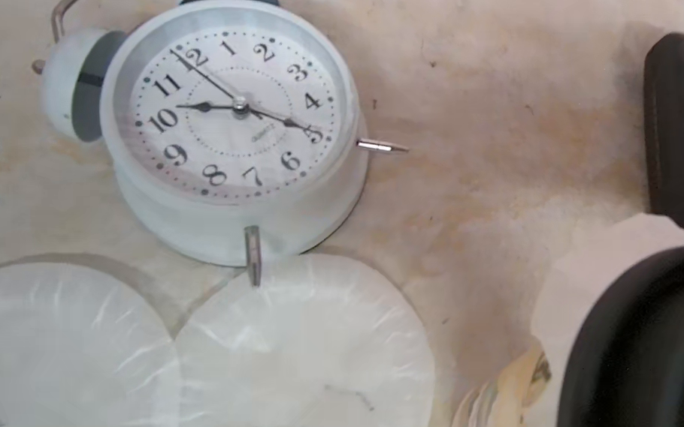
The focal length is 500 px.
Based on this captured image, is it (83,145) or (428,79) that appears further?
(428,79)

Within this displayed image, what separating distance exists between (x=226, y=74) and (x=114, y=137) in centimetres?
5.3

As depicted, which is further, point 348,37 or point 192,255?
point 348,37

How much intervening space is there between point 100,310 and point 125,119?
7.9 centimetres

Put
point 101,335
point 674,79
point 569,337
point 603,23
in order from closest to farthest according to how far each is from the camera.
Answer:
point 569,337, point 101,335, point 674,79, point 603,23

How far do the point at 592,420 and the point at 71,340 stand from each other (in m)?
0.232

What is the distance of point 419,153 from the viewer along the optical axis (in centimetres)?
29.9

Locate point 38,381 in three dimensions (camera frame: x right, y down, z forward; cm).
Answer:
(-11.6, 6.4, 25.9)

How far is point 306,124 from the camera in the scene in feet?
0.837

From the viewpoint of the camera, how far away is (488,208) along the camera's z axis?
289 millimetres

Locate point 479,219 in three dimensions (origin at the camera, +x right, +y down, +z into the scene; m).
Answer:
(0.080, 0.003, 0.286)

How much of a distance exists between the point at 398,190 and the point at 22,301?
16.8cm

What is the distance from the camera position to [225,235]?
250mm

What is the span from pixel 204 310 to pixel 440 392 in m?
0.117

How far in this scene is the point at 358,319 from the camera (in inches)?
10.39

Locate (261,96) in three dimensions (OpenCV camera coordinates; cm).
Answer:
(-3.4, -5.2, 25.9)

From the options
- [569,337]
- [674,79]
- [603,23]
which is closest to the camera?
[569,337]

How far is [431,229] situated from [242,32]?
0.434 feet

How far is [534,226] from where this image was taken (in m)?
0.286

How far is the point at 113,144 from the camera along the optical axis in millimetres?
241

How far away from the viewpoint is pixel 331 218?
26.9cm

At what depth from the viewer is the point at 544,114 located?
1.021 feet
